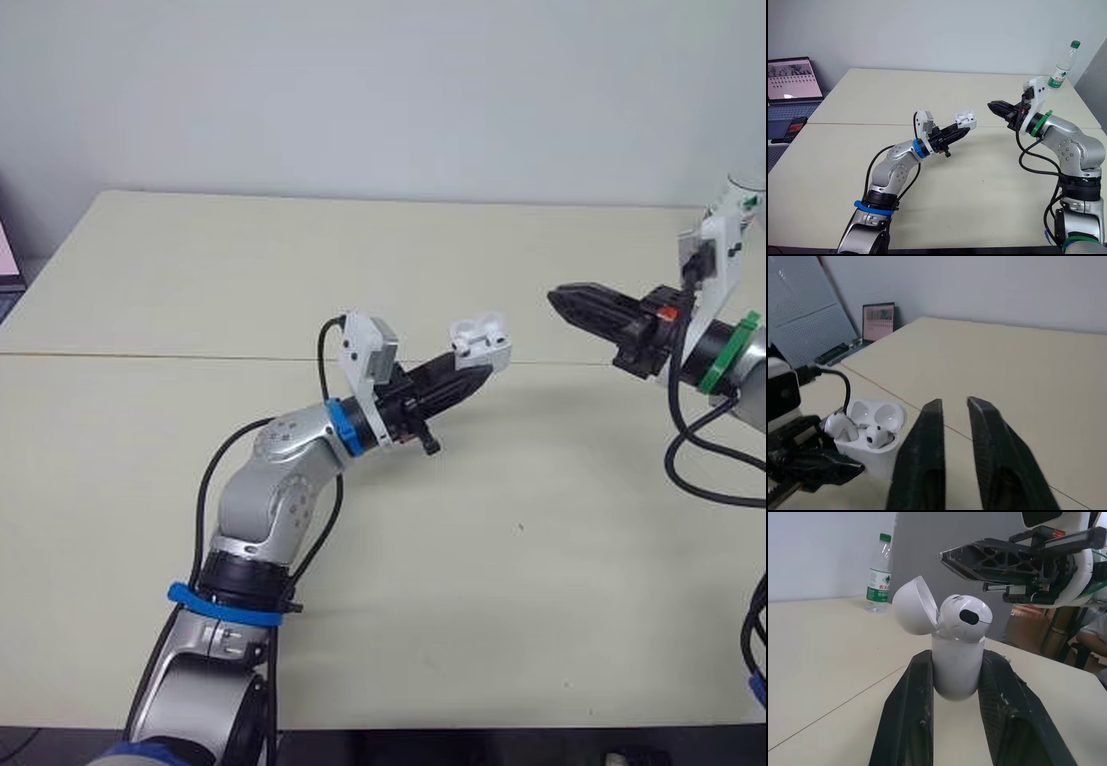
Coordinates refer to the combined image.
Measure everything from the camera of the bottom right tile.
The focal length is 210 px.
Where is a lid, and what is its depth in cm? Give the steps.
Location: (914, 608)
Opposite edges: (903, 585), (928, 633)
Size in the image = √((928 - 903)² + (633 - 585)²) = 54 px
Real size ≈ 2.0 cm
Distance = focal length · real size / size in the image = 210 · 2.0 / 54 = 7.8 cm
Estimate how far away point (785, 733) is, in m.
0.204
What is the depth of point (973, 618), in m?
0.070
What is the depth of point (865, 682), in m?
0.307
